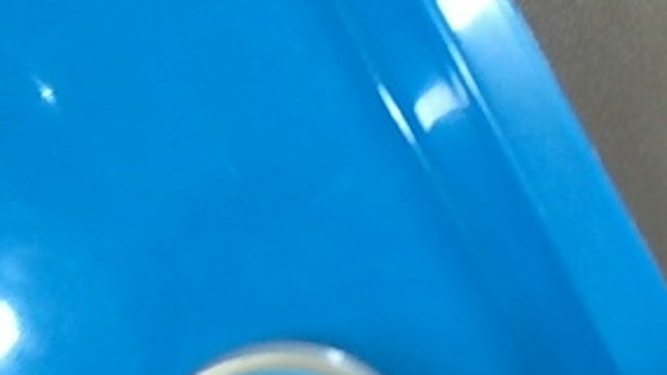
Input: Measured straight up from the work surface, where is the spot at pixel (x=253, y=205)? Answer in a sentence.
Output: Measured up from the work surface, the spot at pixel (x=253, y=205) is at 0.0in.
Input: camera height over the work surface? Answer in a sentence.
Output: The camera is 7.6in above the work surface.
